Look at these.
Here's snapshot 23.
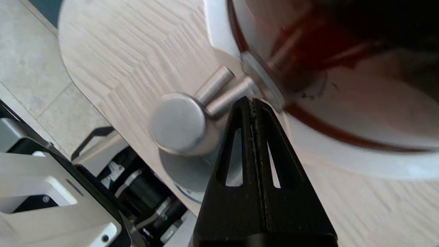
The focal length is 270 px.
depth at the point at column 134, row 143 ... 38.5 centimeters
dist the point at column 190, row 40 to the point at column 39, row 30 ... 132.9 centimeters
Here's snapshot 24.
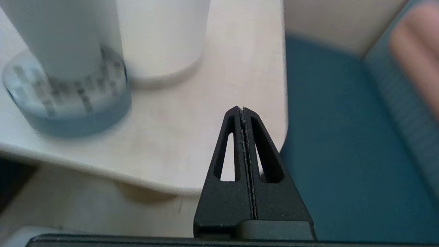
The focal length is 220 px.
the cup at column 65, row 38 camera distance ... 19.9 centimeters
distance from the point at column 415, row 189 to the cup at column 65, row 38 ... 94.2 centimeters
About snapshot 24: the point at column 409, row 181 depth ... 69.7 centimeters
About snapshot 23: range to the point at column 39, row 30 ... 132.7 centimeters
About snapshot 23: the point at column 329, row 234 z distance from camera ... 6.7 centimeters
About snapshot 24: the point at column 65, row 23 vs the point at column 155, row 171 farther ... the point at column 155, row 171
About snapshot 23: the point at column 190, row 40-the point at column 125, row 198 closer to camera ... the point at column 190, row 40
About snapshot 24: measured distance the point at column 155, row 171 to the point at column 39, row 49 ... 16.2 centimeters
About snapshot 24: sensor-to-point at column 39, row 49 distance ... 20.3 centimeters
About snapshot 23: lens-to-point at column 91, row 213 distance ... 40.8 centimeters
